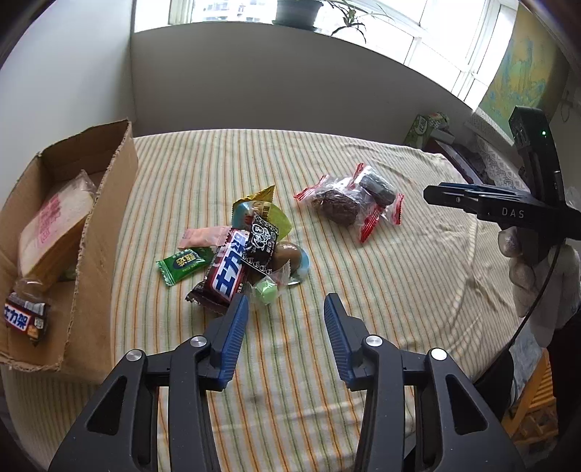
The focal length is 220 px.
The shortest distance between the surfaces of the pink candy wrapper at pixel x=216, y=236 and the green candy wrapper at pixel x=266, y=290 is 1.6 in.
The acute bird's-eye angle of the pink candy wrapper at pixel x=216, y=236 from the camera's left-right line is 7°.
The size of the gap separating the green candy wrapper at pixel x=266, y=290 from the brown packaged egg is 0.5 in.
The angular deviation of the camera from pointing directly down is 39°.
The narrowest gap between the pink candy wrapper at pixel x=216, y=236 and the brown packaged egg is 1.5 in.
